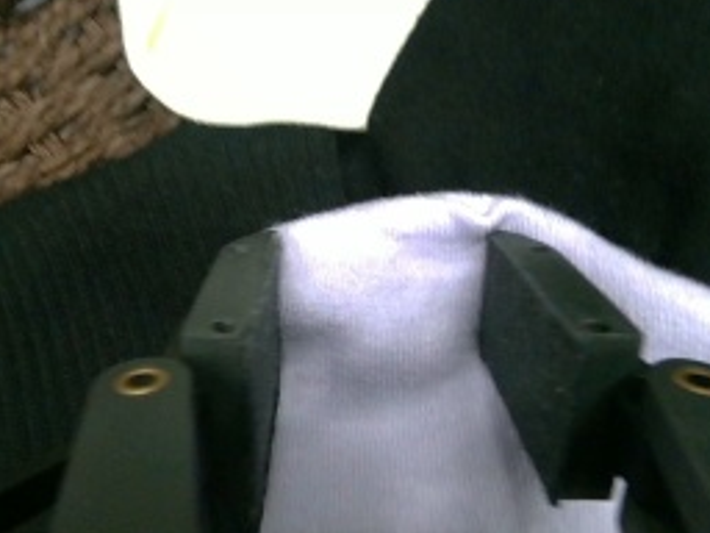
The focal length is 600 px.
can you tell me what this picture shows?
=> a dark two-fingered gripper is over a pale, whitish-lilac cloth, with dark fabric behind it, a bright pale yellow piece at the top and some brown woven material in the corner.
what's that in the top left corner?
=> brown woven material, like wicker
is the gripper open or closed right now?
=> the gripper is open, with a gap between its two fingers.
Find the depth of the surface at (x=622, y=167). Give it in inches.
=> 4.3
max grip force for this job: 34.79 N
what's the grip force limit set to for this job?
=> the grip force limit is 34.79 N.
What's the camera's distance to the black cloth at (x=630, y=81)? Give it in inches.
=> 4.1
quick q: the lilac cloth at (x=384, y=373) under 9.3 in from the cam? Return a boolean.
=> true
